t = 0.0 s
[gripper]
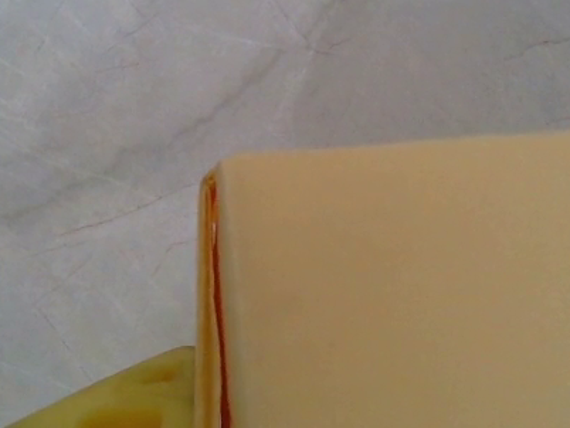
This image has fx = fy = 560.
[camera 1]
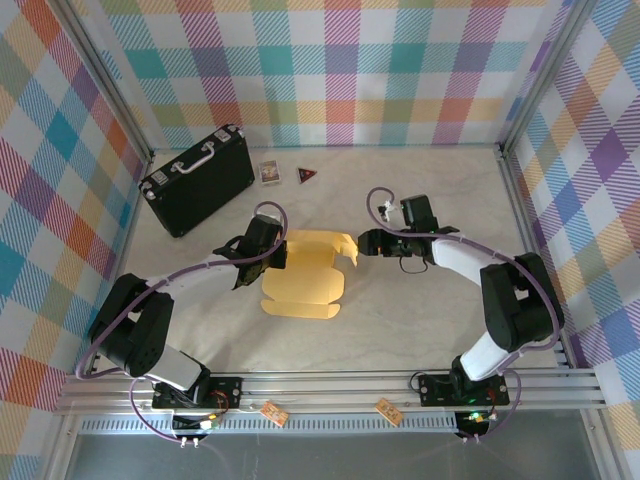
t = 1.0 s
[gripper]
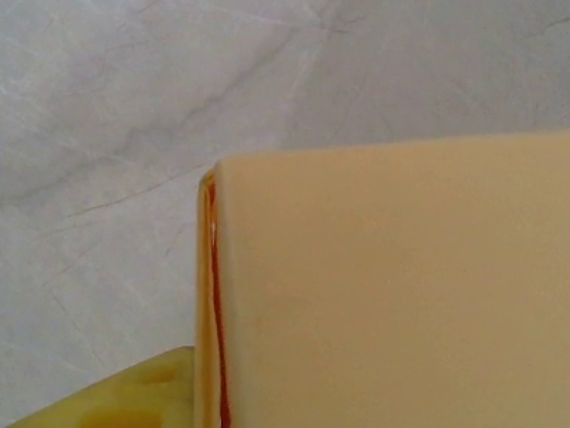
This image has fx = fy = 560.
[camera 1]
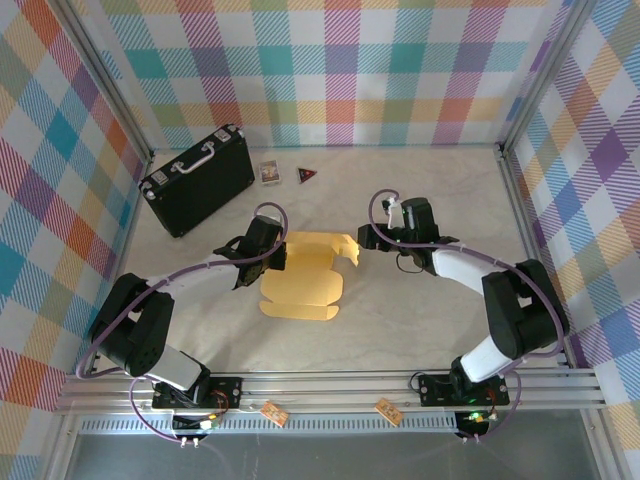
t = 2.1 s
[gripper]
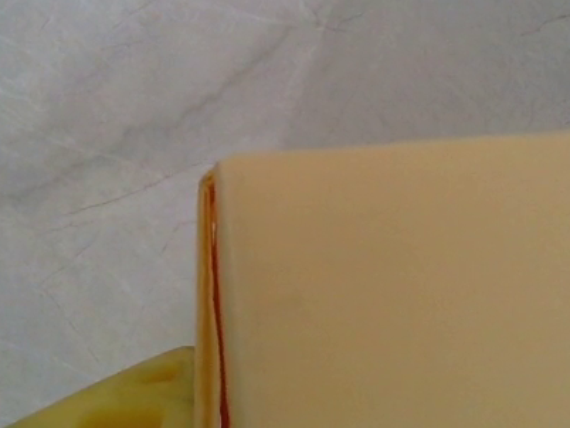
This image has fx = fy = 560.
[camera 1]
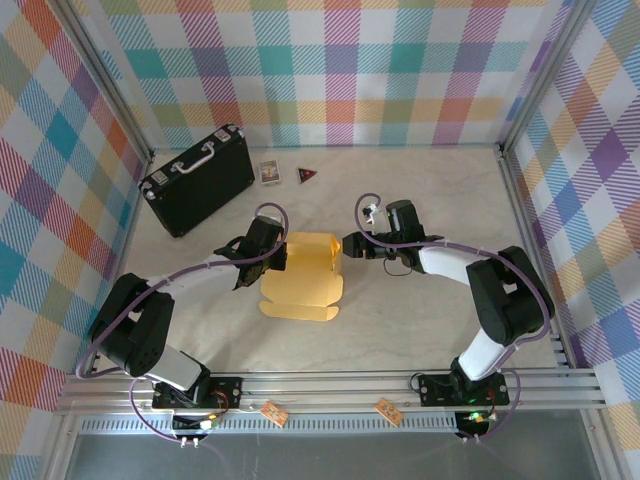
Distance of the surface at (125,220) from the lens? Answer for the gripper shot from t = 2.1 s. 0.157 m
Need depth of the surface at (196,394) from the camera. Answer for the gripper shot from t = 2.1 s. 0.074 m
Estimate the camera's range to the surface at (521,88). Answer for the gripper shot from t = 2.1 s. 0.182 m
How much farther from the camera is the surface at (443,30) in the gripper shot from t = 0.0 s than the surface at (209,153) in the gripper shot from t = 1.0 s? 0.027 m
